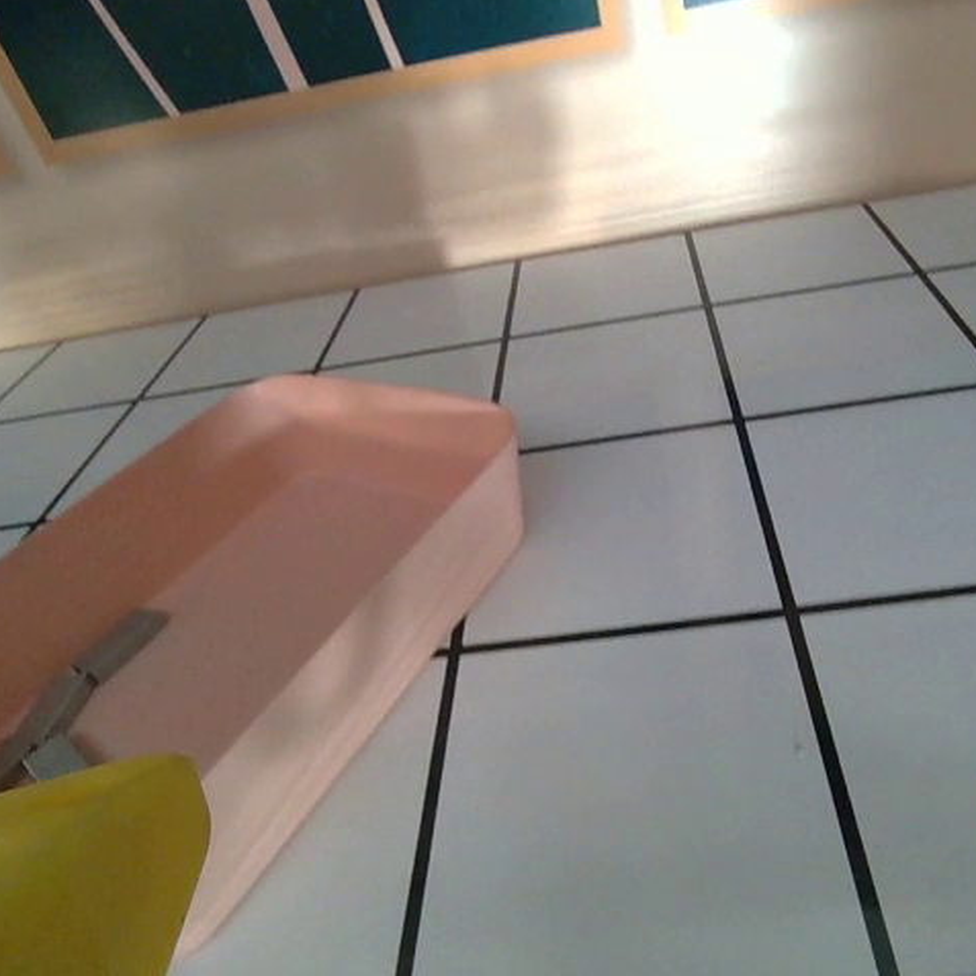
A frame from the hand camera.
Q1. I want to know how far the flat grey metal strip at pixel (76, 690) is from the camera.
A: 16.9 inches B: 9.9 inches C: 5.8 inches
A1. B

Q2. lateral offset of the flat grey metal strip at pixel (76, 690) from the gripper fingers?
A: 6.3 inches left B: 6.3 inches right
A2. A

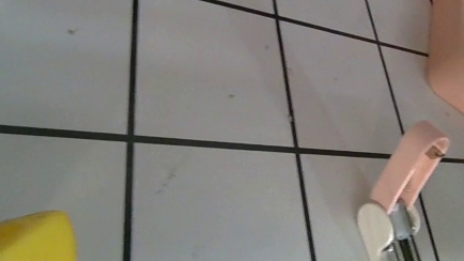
Q3. I want to know how far the tiles is from the camera.
A: 10.0 inches B: 15.1 inches C: 6.6 inches D: 22.9 inches
A3. A

Q4. lateral offset of the tiles from the gripper fingers?
A: 1.8 inches left B: 1.8 inches right
A4. A

